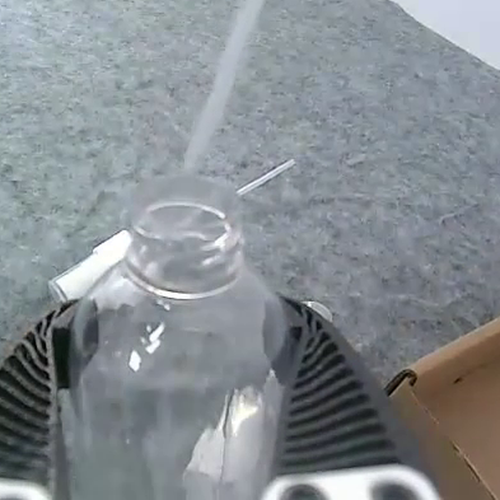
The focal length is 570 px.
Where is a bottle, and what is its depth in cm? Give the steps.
Position in the image: (182, 367)
Opposite edges: (71, 337), (288, 337)
Size in pixels = 288 - 71 = 217 px
Actual size ≈ 4.3 cm
Distance from the camera = focal length · actual size / size in pixels = 570 · 4.3 / 217 = 11.3 cm
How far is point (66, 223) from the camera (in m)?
0.264
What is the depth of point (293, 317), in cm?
11.7
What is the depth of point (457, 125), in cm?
33.7
